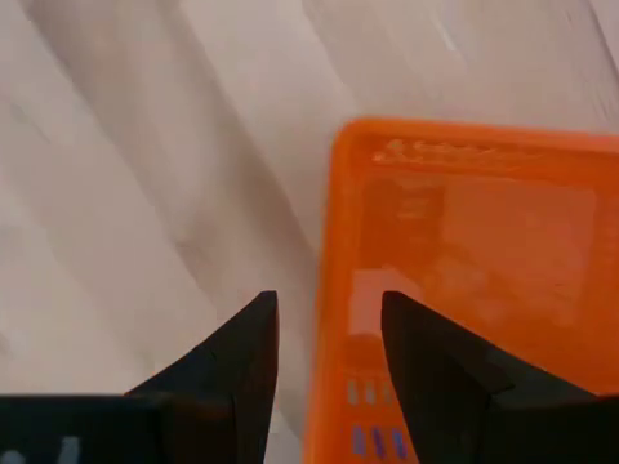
distance camera to the orange basket at (506, 271): 17.0 centimeters
Euclidean distance the point at (213, 184) to the orange basket at (506, 271): 12.2 centimeters
range to the point at (249, 266): 17.1 centimeters
the point at (379, 423) depth (from camera): 17.7 centimeters
the point at (213, 184) depth value: 16.5 centimeters
the point at (546, 79) to the point at (71, 166) straight line: 18.4 centimeters
